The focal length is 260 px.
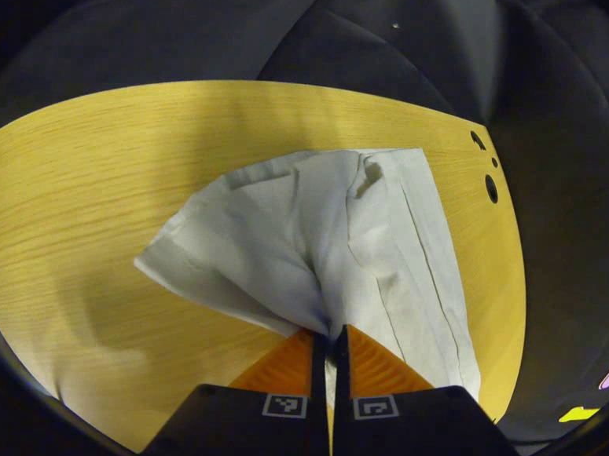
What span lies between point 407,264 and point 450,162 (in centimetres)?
17.8

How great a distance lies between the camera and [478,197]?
11.60 inches

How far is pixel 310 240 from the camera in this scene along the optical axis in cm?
13.8

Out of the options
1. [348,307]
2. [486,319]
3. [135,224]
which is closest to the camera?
[135,224]

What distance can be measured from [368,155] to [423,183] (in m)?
0.073

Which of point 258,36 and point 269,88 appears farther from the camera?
point 258,36

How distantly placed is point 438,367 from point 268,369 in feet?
0.644

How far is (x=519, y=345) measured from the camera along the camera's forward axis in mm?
383

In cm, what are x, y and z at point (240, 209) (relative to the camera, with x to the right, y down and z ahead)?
(-3.3, -1.0, 12.5)

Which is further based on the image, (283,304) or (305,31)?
(305,31)

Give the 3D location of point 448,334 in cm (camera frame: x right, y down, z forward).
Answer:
(13.9, 12.4, 20.0)

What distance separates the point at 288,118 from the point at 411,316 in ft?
0.618

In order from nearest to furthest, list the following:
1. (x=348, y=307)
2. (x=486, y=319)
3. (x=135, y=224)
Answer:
(x=135, y=224) < (x=348, y=307) < (x=486, y=319)

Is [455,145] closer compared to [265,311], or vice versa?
[265,311]

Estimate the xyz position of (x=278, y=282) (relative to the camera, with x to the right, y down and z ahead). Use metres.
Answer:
(-0.014, 0.032, 0.126)

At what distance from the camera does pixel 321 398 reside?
6.6 centimetres

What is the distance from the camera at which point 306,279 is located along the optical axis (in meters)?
0.131

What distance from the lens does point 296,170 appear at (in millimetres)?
142

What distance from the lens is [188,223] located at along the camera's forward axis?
0.376 feet

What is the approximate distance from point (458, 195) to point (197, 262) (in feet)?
0.931

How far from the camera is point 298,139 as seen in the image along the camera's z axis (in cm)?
15.5

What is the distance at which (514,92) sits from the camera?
301mm

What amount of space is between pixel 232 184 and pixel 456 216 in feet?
0.783
